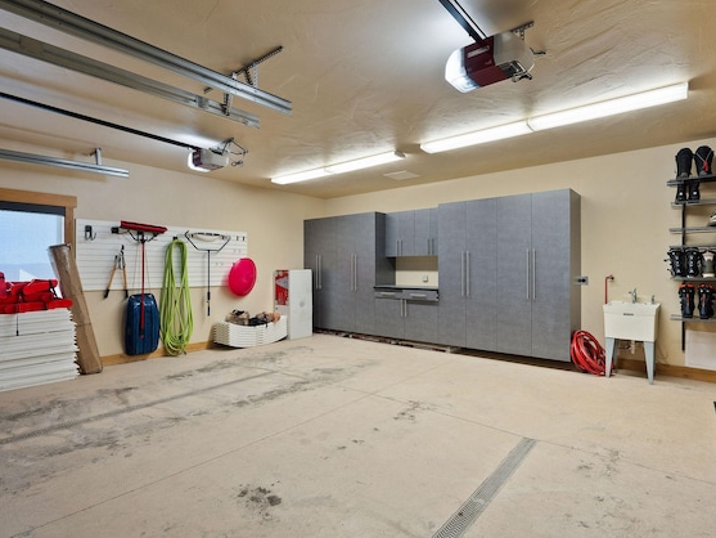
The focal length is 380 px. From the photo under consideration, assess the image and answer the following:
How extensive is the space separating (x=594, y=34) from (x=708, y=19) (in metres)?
0.62

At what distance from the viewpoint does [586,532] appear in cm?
175

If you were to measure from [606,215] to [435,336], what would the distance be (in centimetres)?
288

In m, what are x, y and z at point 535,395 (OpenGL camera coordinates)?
(1.74, -1.24, -3.68)

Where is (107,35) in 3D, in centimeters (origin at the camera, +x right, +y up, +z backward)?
(-136, 127, -214)

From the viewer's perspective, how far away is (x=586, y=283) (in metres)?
4.97

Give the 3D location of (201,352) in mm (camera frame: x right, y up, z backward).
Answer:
(-2423, -1289, -6073)

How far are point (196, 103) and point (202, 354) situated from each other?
13.2 ft

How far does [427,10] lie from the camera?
2.16 m

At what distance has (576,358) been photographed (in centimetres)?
452

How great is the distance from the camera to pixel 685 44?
2414mm

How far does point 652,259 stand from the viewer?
4.49 m

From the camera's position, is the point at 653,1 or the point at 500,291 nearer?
the point at 653,1

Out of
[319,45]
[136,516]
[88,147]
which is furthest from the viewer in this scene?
[88,147]

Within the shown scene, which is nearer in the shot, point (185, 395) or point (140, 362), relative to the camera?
point (185, 395)

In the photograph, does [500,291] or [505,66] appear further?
[500,291]

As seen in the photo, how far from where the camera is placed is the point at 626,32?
232 cm

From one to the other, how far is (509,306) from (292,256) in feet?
13.9

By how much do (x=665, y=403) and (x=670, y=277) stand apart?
166 cm

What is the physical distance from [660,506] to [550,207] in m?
3.62

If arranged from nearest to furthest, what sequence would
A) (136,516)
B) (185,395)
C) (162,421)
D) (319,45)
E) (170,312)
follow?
(136,516)
(319,45)
(162,421)
(185,395)
(170,312)

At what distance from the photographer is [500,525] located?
1818 mm

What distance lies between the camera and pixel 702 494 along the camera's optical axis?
2007mm
